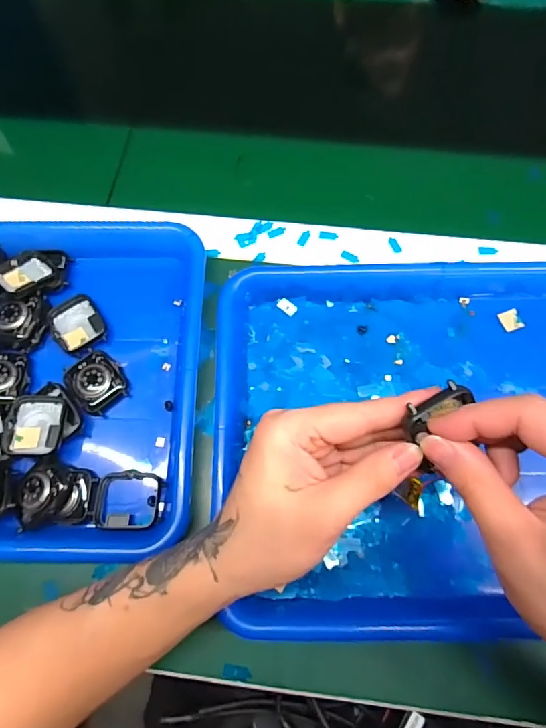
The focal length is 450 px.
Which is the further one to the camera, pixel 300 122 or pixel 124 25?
pixel 300 122

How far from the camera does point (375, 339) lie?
34.6 cm

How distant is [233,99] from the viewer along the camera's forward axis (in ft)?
3.00

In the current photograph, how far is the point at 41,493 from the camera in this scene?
0.30 m

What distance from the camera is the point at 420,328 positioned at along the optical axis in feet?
1.14

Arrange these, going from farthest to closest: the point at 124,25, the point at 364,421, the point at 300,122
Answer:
1. the point at 300,122
2. the point at 124,25
3. the point at 364,421

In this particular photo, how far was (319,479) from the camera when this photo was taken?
8.75 inches

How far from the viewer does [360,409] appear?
221 millimetres

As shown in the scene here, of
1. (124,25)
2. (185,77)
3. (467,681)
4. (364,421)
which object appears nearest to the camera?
(364,421)

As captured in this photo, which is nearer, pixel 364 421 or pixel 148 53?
pixel 364 421

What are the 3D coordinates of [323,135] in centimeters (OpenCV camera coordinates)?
(11.1, -50.4, 98.9)

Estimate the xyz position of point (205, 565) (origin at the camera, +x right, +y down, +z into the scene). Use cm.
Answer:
(-3.3, 9.9, 22.1)

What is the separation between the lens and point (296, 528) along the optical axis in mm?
208

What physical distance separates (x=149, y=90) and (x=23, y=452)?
2.629ft

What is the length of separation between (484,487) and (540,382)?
0.19m

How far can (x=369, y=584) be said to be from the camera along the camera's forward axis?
0.29 meters

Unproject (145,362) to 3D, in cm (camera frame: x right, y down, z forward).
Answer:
(-9.8, -0.1, 34.5)

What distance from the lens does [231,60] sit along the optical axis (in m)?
0.86

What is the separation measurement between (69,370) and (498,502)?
0.952 feet

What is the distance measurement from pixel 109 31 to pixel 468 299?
2.600 feet

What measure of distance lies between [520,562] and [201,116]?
0.97 metres

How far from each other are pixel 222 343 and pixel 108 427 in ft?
0.35

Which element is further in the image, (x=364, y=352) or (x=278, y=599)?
(x=364, y=352)
